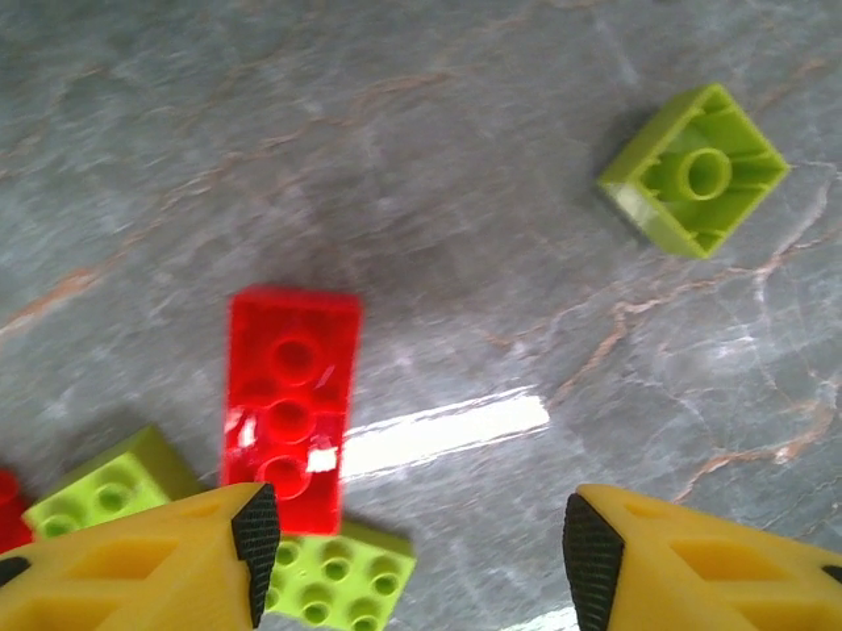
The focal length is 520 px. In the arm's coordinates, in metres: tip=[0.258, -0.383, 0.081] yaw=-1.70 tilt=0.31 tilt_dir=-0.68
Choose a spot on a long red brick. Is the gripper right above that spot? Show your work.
Long red brick: at (291, 396)
Where the gripper would land: (387, 391)
Offset right in the image ≈ -0.027 m
Offset up in the image ≈ 0.008 m
Image right, in the arm's axes = (cos(yaw), sin(yaw)) = (cos(-1.70), sin(-1.70)) = (-0.129, -0.992)
Image up, in the arm's axes = (-sin(yaw), cos(yaw)) = (0.992, -0.129)
Move = offset right × image right + offset up × image up = -0.027 × (-0.129, -0.992) + 0.008 × (0.992, -0.129) = (0.011, 0.026) m
Goal = tip + move = (0.258, -0.383) + (0.011, 0.026) = (0.269, -0.357) m
Distance to move = √(0.011² + 0.026²) = 0.028 m
Lined up (within 0.02 m)? 0.028 ≥ 0.02, so no
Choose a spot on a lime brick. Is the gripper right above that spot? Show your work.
Lime brick: at (336, 572)
Where the gripper would land: (387, 391)
Offset right in the image ≈ -0.018 m
Offset up in the image ≈ -0.053 m
Image right, in the arm's axes = (cos(yaw), sin(yaw)) = (cos(-1.70), sin(-1.70)) = (-0.129, -0.992)
Image up, in the arm's axes = (-sin(yaw), cos(yaw)) = (0.992, -0.129)
Move = offset right × image right + offset up × image up = -0.018 × (-0.129, -0.992) + (-0.053) × (0.992, -0.129) = (-0.050, 0.025) m
Goal = tip + move = (0.258, -0.383) + (-0.050, 0.025) = (0.208, -0.358) m
Distance to move = √((-0.050)² + 0.025²) = 0.056 m
Lined up (within 0.02 m)? 0.056 ≥ 0.02, so no
